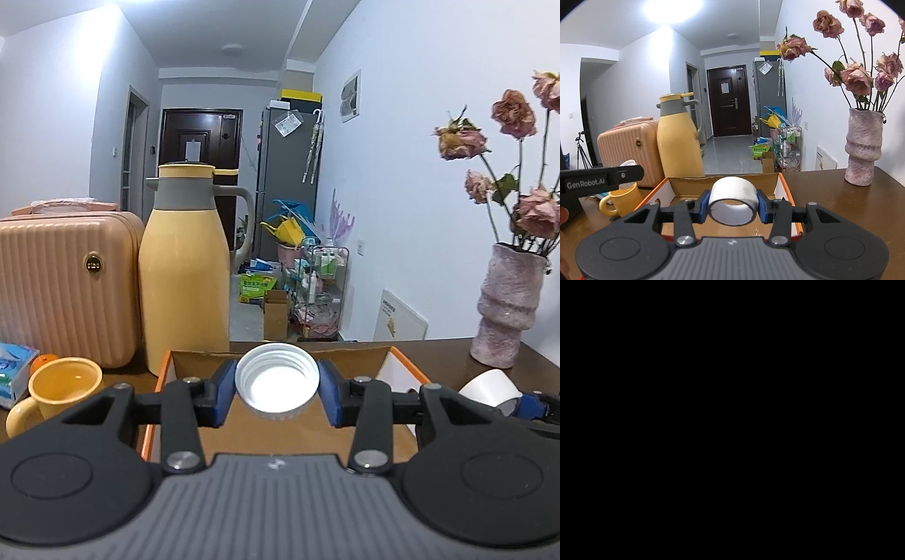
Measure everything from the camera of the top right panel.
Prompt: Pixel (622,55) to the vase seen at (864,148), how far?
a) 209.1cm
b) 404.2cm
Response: b) 404.2cm

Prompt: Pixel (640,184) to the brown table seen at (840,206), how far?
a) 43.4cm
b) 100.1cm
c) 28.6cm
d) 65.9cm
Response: d) 65.9cm

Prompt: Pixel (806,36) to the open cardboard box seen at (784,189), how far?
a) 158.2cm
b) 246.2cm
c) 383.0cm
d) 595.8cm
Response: a) 158.2cm

